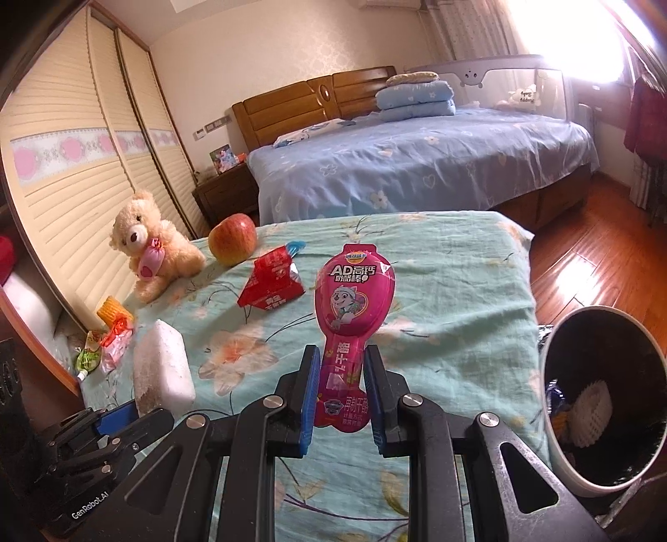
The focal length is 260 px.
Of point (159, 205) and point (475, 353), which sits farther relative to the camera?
point (159, 205)

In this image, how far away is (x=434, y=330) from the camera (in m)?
0.192

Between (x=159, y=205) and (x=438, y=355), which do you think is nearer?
(x=438, y=355)

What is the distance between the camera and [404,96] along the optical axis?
1.211 meters

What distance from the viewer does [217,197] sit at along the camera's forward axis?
1.818m

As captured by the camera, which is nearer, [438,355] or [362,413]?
[362,413]

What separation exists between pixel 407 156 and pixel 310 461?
1.944 feet

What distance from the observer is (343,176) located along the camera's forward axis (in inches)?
19.92

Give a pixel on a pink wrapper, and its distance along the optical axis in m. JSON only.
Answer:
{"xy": [354, 309], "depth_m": 0.114}

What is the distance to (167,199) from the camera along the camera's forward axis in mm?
1272

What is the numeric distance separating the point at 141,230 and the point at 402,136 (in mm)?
652

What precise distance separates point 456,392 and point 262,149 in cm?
205.5

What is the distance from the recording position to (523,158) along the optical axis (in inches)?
22.66

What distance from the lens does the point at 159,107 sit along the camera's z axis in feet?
4.313

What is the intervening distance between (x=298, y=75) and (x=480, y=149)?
2089mm

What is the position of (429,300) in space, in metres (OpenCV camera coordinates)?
(0.084, 0.014, 0.226)

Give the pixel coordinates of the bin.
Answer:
[600,400]

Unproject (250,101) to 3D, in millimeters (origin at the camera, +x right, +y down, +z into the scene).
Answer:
(-745, -1575, 1696)

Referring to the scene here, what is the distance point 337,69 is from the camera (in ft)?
5.906
